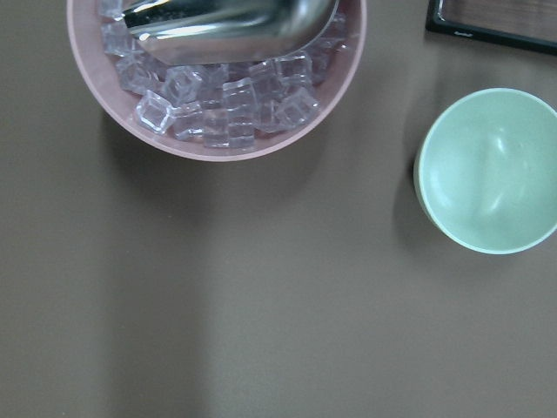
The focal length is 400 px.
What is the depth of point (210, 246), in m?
0.37
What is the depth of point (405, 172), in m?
0.38
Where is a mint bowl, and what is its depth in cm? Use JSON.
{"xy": [486, 165], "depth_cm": 37.0}
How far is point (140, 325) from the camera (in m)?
0.36
